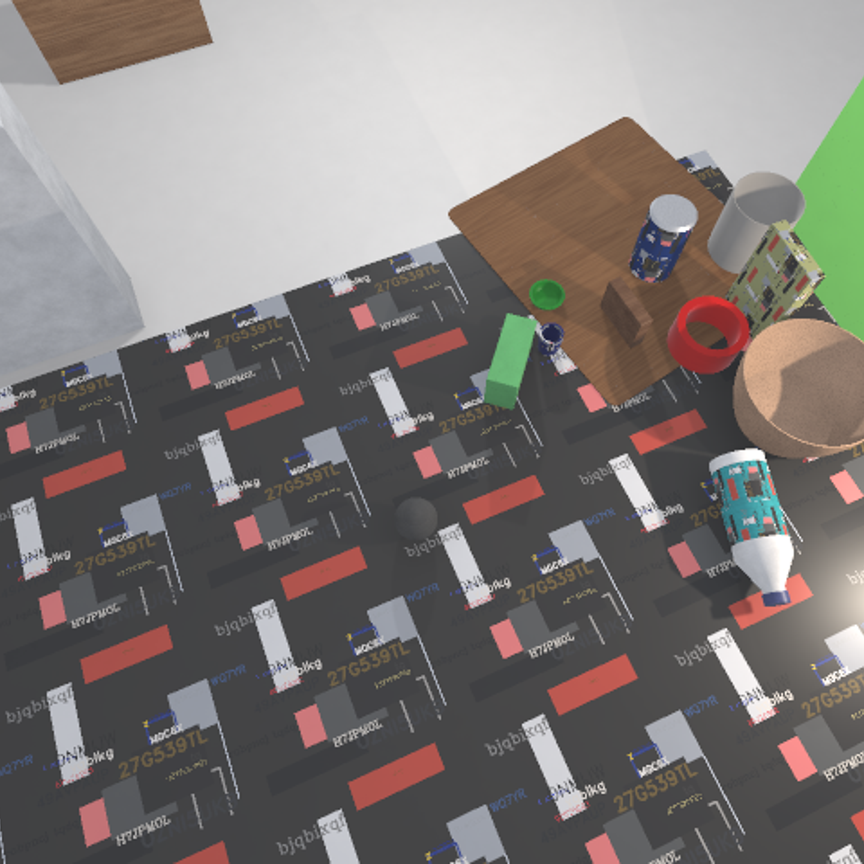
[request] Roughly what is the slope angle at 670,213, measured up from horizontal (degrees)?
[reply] 0°
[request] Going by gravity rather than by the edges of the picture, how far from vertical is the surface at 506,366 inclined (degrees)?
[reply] 90°
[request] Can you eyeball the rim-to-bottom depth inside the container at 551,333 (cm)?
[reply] 4 cm
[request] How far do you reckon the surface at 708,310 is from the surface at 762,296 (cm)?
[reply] 7 cm
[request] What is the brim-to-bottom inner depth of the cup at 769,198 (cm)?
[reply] 11 cm
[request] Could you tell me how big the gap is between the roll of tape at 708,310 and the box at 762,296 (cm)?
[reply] 2 cm
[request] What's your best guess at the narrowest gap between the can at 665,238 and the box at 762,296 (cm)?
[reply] 9 cm
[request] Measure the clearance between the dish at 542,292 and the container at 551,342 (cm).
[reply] 4 cm
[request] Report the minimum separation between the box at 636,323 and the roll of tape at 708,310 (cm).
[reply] 4 cm
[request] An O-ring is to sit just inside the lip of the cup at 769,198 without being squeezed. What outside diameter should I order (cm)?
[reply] 10 cm
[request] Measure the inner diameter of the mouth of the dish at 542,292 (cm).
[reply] 4 cm
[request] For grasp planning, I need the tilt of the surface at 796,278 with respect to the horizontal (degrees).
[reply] 89°
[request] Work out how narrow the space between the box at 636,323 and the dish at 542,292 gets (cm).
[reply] 5 cm
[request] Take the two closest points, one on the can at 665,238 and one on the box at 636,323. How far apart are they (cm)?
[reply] 6 cm
